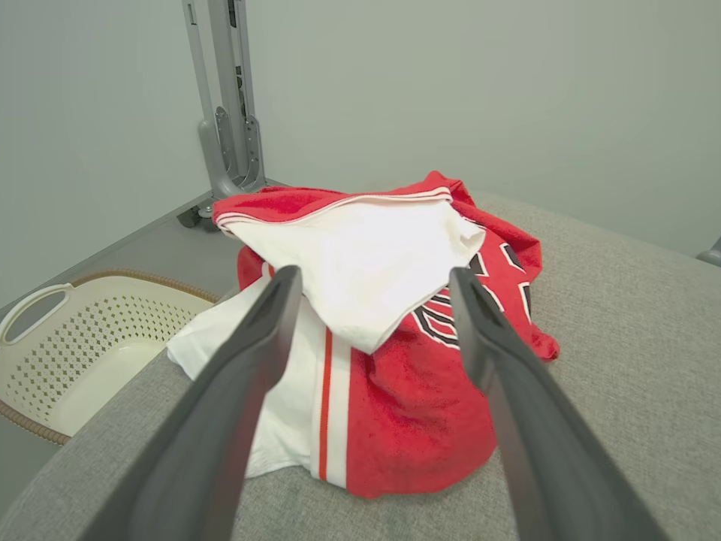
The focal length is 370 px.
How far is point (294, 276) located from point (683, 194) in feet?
2.384

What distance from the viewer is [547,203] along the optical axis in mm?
685

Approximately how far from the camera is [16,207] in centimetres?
56.0

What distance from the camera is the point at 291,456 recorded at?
18.5cm

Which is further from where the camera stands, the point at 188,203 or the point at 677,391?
the point at 188,203

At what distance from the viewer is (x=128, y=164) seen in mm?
699

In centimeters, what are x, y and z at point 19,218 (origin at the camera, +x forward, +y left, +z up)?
(57.0, 54.7, 8.3)

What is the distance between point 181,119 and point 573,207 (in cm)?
80.2

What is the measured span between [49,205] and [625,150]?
95.6 cm

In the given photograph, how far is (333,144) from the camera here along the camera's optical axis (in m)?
0.848

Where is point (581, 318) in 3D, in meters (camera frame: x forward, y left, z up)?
(0.263, -0.160, -0.035)

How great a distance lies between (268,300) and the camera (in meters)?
0.092

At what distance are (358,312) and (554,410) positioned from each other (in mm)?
108

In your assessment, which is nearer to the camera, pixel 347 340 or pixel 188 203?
pixel 347 340

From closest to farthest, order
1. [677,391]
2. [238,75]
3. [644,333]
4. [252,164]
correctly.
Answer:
[677,391] → [644,333] → [238,75] → [252,164]

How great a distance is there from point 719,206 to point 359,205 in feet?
2.153

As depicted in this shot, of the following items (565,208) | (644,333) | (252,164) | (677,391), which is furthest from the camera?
(252,164)

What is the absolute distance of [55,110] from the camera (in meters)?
0.549

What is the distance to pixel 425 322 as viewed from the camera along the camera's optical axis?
0.174 m

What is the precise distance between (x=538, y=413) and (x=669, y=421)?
0.701ft

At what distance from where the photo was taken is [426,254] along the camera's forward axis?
0.210 m

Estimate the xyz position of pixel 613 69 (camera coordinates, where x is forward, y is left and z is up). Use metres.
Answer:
(0.523, -0.378, 0.300)

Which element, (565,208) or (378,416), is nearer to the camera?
(378,416)
